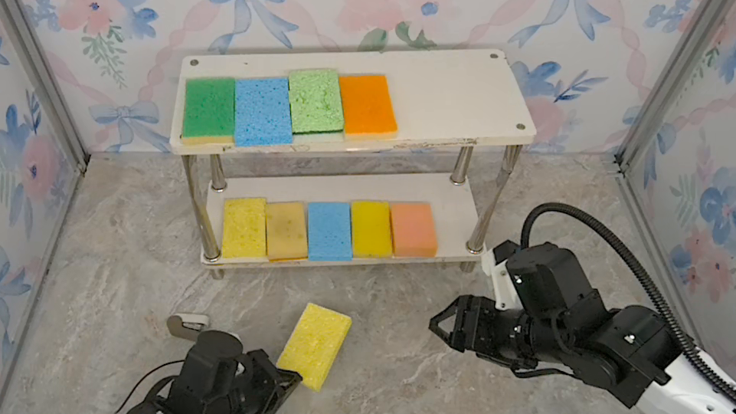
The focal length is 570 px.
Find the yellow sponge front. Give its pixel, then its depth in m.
(371, 234), 1.001 m
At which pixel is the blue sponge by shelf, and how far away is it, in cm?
(263, 111), 78.2 cm
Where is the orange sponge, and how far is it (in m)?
(368, 112), 0.778 m
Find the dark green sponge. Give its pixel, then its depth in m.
(208, 112), 0.770 m
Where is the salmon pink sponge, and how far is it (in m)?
(413, 225), 1.012 m
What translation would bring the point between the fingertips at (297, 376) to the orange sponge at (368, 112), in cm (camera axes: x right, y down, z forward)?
10.0, -37.9, -7.1
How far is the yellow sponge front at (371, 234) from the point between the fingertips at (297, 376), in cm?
28.5
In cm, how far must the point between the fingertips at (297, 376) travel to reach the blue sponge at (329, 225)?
28.5
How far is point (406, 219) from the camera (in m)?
1.031
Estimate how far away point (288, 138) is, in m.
0.760
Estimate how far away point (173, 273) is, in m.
1.049
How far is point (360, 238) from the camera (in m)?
0.984
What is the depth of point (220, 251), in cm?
98.3
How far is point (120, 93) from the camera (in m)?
1.146
